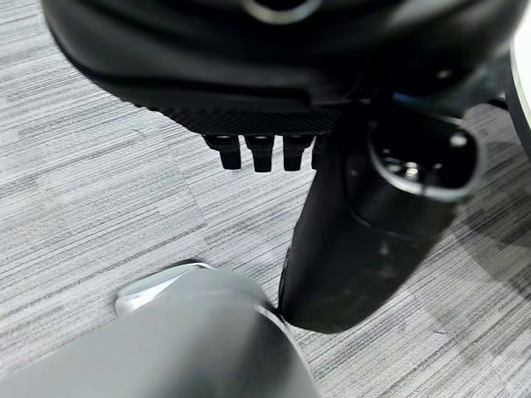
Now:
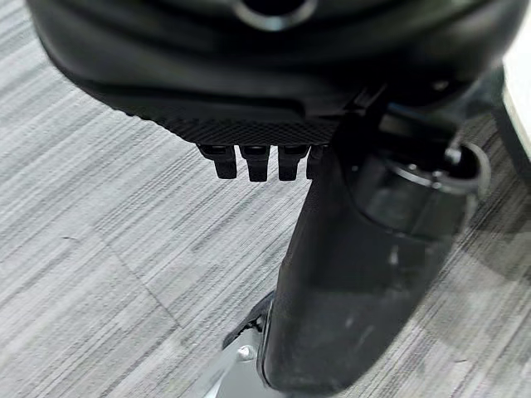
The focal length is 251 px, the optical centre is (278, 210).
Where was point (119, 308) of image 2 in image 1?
[162, 196]
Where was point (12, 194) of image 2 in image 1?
hidden
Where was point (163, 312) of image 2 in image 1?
[196, 210]
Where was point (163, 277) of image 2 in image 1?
[204, 184]
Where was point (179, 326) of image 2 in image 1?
[207, 225]
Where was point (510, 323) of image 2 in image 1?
[489, 316]
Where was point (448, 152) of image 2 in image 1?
on the gripper
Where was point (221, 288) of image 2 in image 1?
[249, 207]
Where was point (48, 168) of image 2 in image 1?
hidden
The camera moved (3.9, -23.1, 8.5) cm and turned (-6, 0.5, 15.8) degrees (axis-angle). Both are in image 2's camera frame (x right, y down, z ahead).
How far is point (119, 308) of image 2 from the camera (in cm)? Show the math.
Match in image 1: (162, 196)
Lens distortion: small
Corrected for the turn = (162, 196) rotated by (6, -0.5, -15.8) degrees = (156, 203)
Shift in y = 203 - 308 = -105 px
Pixels from centre = 203 - 210 = -7 px
Depth = (focal length * move down - pixels from centre * move ahead) / shift = (251 * (-23.1) - (-7) * 8.5) / (-105) = (-5798.1 - (-59.5)) / (-105) = -5738.6 / (-105) = 54.7 cm
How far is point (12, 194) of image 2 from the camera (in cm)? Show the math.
Match in image 1: hidden, so can't triangulate
Depth by eye: about 57.1 cm
